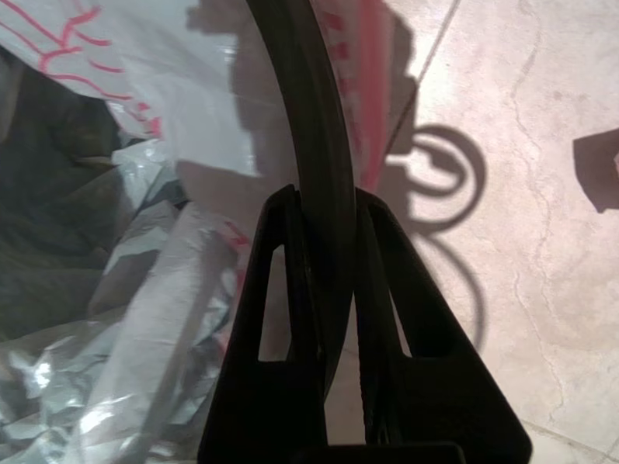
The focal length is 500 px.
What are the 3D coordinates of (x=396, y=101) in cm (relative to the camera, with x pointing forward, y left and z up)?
(39.1, -6.7, 10.3)

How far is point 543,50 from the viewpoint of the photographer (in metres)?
0.37

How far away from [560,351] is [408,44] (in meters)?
0.30

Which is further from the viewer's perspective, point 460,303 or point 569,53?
point 460,303

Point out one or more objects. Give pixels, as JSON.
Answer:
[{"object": "hoop", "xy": [302, 97]}]

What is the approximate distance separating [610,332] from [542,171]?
0.16 m

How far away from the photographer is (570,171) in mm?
398

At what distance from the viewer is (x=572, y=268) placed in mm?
425

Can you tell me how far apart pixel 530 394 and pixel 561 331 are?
69 millimetres

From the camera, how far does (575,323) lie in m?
0.44

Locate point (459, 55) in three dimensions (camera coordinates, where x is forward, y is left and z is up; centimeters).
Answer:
(37.6, -11.1, 13.3)

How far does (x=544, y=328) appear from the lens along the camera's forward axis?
0.45m

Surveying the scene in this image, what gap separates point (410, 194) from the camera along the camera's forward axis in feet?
1.36

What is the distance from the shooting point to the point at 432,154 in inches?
15.83

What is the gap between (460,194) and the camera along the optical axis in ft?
1.35

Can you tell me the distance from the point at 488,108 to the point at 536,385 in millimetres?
257
